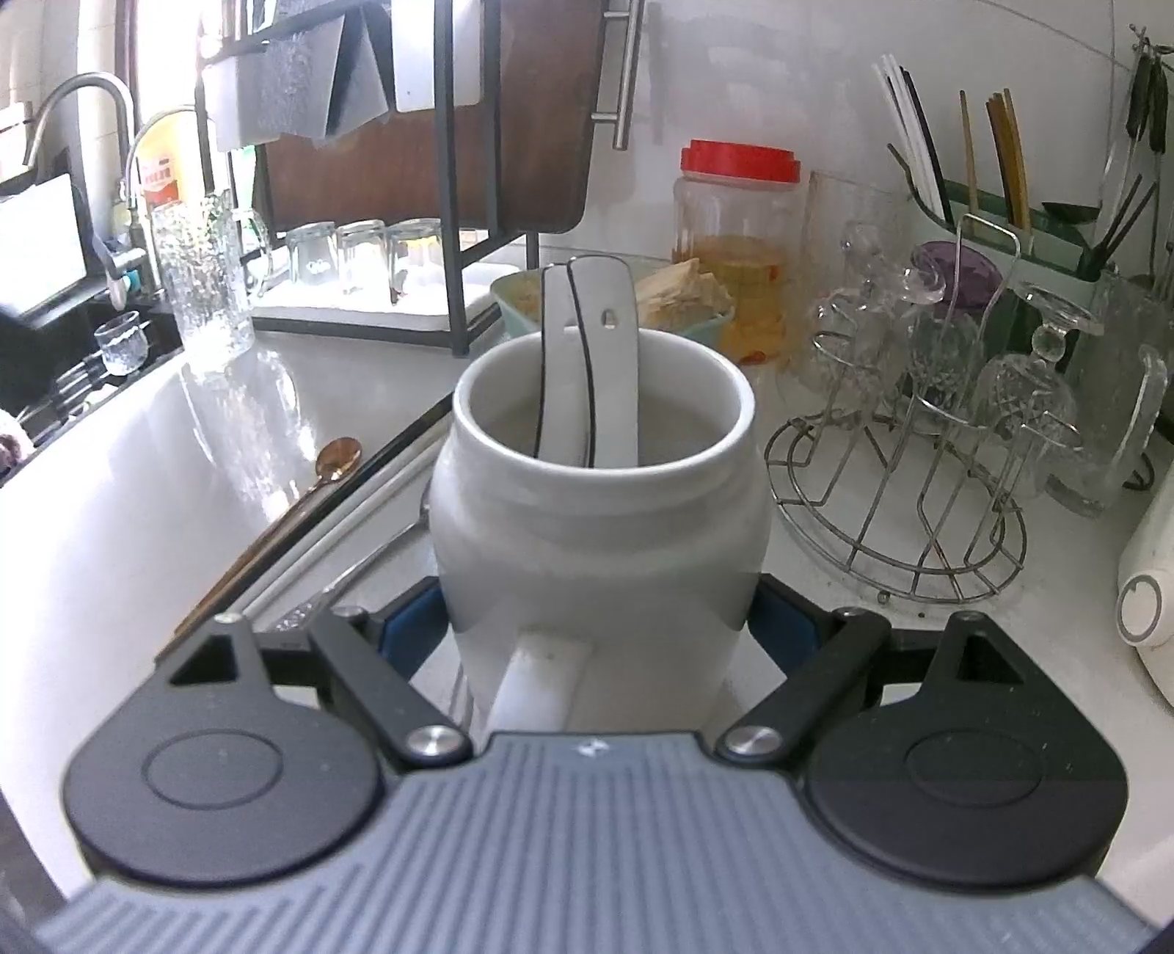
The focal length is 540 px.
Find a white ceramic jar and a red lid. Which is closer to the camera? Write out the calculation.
White ceramic jar: at (625, 577), depth ≈ 8.9 cm
Red lid: at (764, 164), depth ≈ 33.4 cm
Comparison: 8.9 < 33.4
Answer: white ceramic jar
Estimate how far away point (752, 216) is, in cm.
35.8
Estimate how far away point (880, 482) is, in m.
0.29
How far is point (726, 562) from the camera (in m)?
0.10
